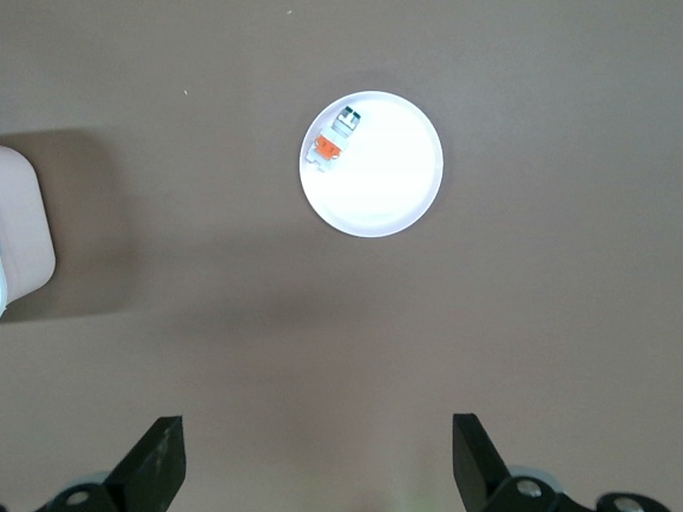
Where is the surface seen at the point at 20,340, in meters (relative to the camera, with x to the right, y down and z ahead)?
(-0.472, 0.124, 0.671)

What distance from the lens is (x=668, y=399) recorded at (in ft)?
2.128

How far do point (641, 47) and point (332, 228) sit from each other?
0.451m

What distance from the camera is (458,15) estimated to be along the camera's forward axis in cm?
56.4

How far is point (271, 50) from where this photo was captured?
1.905 ft

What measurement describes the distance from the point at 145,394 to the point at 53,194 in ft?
1.029

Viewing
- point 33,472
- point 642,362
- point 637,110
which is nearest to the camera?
point 637,110

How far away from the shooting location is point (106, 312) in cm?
65.7

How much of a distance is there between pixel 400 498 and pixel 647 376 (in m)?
0.405

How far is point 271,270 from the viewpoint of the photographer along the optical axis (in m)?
0.636

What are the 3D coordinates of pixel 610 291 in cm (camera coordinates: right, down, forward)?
(37.2, 5.0, 62.2)

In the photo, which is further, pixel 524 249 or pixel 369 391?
pixel 369 391

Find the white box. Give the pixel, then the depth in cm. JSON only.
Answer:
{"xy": [5, 238], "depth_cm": 52.7}

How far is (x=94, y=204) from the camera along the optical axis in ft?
2.059

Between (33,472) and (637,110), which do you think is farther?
(33,472)

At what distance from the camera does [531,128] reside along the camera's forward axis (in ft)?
1.919

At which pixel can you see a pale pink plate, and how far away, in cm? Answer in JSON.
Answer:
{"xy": [386, 172], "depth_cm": 60.2}

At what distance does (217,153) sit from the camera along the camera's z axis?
60.8 cm

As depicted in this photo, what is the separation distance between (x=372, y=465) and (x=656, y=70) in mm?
665
